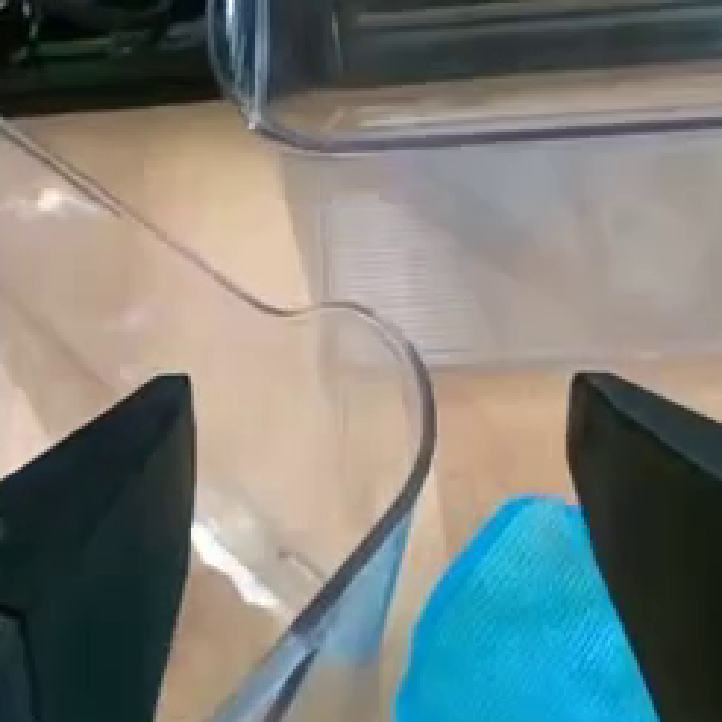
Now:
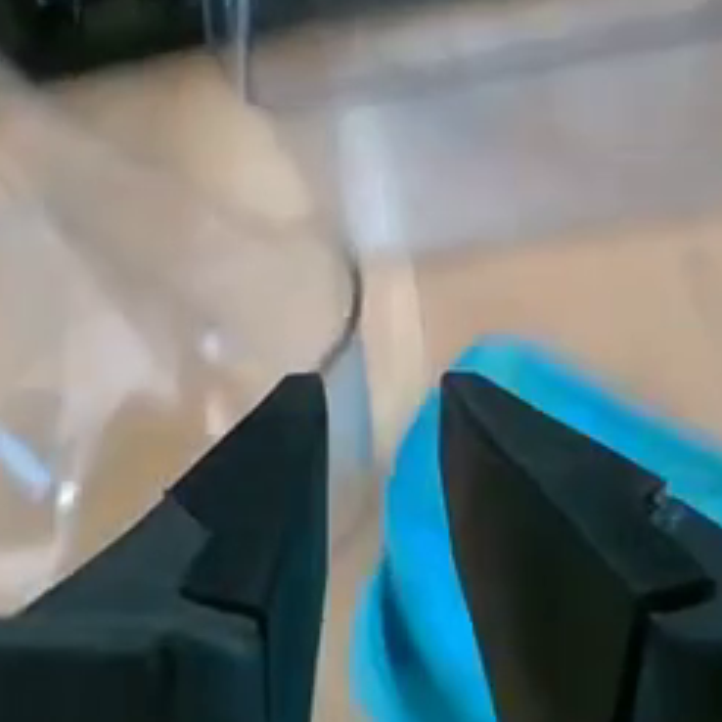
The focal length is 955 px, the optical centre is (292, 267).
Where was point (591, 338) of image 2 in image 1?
hidden
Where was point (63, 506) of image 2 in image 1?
out of view
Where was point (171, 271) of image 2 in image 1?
[112, 356]
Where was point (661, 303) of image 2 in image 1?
out of view
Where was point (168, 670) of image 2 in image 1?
on the gripper
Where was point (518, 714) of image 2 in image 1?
on the gripper
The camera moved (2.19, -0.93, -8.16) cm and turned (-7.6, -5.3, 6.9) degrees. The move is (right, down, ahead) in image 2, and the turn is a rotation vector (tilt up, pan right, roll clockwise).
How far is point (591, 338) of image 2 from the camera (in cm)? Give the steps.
In image 1: hidden, so can't triangulate
Depth by eye ≈ 33.5 cm
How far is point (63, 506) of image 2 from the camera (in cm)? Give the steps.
In image 1: out of view, so can't triangulate
Depth by eye ≈ 34.6 cm
